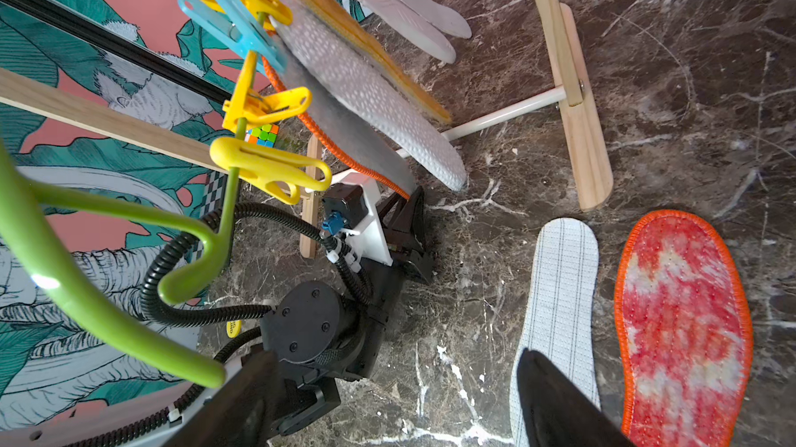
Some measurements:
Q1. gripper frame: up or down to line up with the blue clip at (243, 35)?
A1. Up

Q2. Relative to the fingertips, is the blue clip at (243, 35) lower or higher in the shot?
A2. Higher

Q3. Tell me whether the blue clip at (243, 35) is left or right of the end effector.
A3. Left

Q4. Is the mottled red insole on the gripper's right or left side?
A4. Right

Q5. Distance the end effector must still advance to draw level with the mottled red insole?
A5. 0.105 meters

